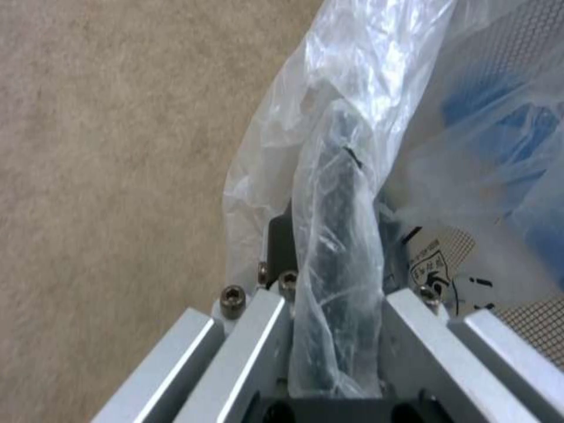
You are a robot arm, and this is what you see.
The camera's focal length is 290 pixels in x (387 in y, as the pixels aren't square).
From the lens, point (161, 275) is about 41.2 centimeters away.
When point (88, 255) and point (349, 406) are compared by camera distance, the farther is point (88, 255).
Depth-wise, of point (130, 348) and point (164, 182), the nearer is point (130, 348).
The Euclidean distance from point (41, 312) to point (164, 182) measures 20.0 centimeters.
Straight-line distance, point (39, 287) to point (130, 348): 13.0 centimeters.
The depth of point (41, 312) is 35.8 centimeters.
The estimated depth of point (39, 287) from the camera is 36.5 centimeters.
